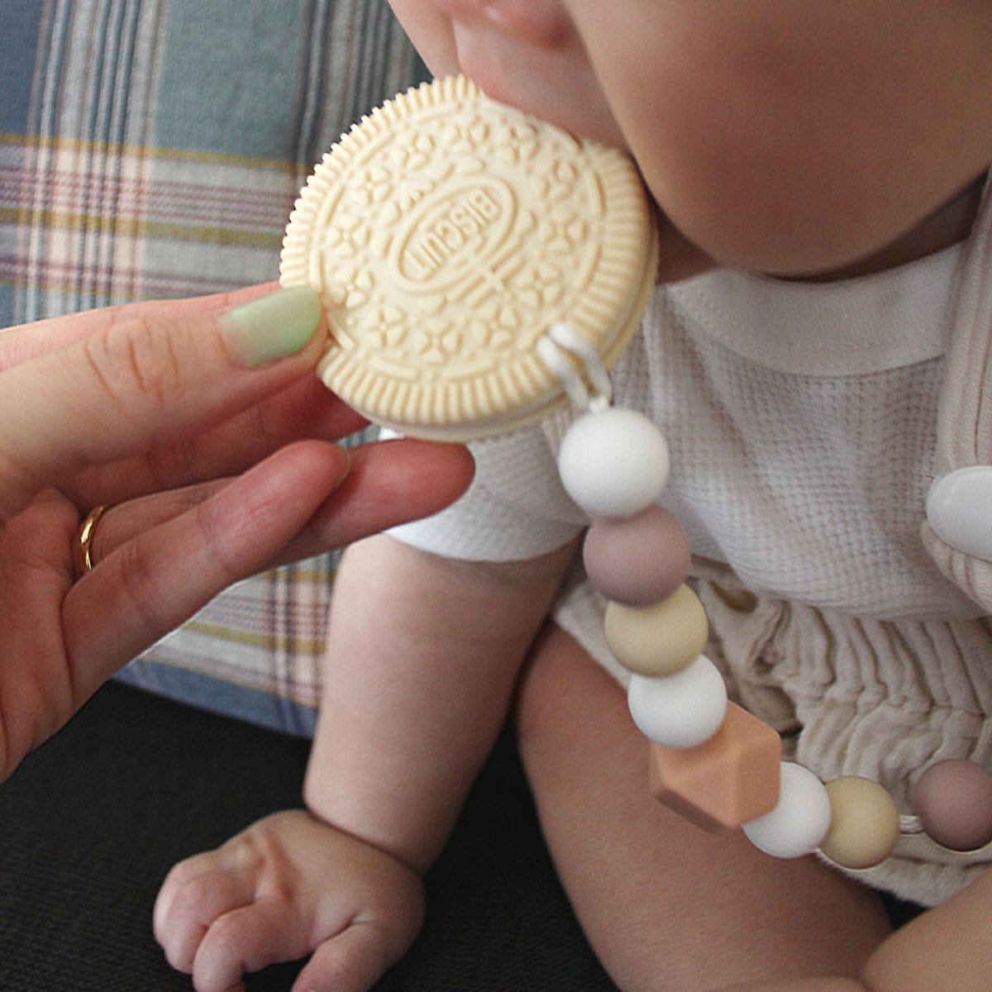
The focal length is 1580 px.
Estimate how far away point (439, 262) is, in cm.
23.4
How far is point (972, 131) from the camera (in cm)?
20.6
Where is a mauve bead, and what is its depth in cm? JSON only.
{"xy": [636, 556], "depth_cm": 21.1}
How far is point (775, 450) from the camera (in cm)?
28.9
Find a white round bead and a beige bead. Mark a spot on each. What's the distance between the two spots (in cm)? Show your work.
White round bead: at (613, 462), depth ≈ 20.7 cm
Beige bead: at (658, 633), depth ≈ 21.7 cm
Offset in the image plane ≈ 2.4 cm
Depth offset = 21.7 − 20.7 = 1.0 cm
Distance = √(offset in the image plane² + depth offset²) = √(2.4² + 1.0²) = 2.6 cm
